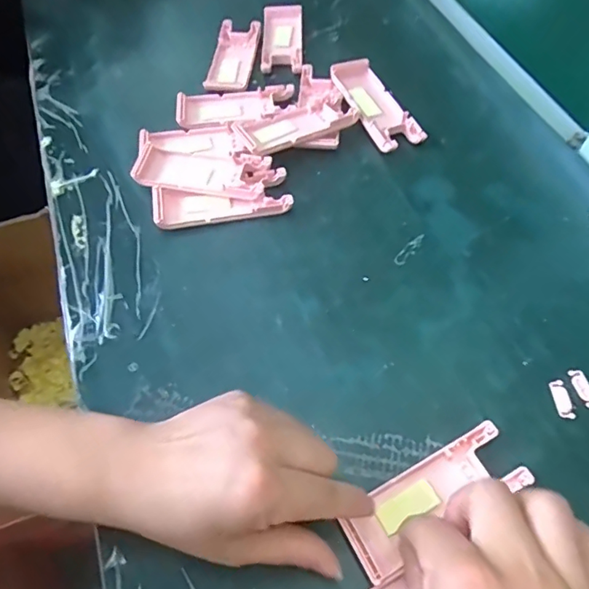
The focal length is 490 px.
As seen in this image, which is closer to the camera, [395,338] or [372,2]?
[395,338]

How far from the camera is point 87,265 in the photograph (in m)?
0.36

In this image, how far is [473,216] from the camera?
0.38 m

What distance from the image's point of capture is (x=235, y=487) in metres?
0.21

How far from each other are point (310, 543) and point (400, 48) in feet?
1.48

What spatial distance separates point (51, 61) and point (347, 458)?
1.552 feet

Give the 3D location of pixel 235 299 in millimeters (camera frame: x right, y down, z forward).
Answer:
(-41, 3, 346)

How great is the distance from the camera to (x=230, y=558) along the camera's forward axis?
8.98 inches

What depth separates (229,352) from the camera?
326 mm

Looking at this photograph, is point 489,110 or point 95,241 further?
point 489,110

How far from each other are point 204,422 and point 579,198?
323 mm

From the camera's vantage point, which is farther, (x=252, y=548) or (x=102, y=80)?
(x=102, y=80)

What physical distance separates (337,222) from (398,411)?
15.4 centimetres

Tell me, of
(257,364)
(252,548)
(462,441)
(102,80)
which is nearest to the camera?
(252,548)

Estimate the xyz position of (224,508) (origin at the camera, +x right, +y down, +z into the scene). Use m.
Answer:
(-0.030, 0.091, 0.209)

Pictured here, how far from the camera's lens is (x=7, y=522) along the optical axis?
63.7 centimetres

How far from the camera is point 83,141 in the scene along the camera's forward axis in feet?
1.42

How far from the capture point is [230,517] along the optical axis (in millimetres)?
209

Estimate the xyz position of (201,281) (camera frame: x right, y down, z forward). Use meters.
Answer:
(-0.066, -0.009, 0.352)

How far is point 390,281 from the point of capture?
0.35 meters

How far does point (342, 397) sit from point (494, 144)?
0.26m

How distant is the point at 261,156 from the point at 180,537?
0.916ft

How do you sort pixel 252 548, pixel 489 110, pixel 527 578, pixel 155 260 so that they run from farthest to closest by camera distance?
1. pixel 489 110
2. pixel 155 260
3. pixel 252 548
4. pixel 527 578
